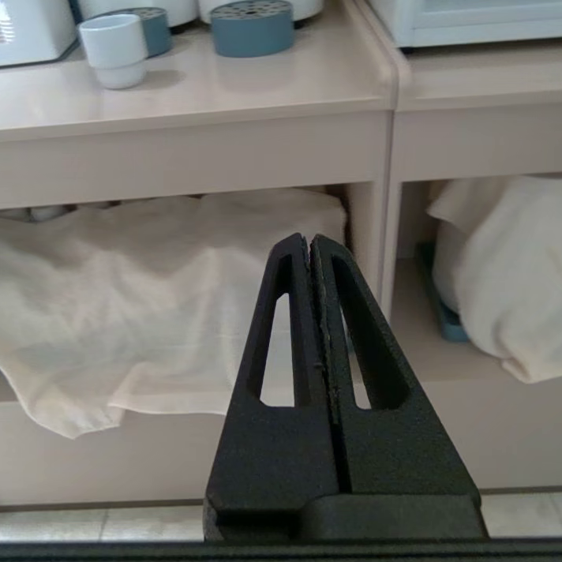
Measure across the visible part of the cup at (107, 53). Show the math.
Physical span ≈ 7.2 cm
Endpoints: (87, 57), (145, 46)
Span in the image = √((145 − 87)² + (57 − 46)²) = 59 px
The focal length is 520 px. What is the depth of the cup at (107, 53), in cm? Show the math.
Depth = focal length × physical span / span in the image = 520 × 7.2 / 59 = 63.5 cm
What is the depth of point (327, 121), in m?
0.570
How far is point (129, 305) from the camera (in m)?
0.865
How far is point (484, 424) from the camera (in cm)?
93.2
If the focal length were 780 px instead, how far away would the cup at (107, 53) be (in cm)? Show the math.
Depth = focal length × physical span / span in the image = 780 × 7.2 / 59 = 95.2 cm
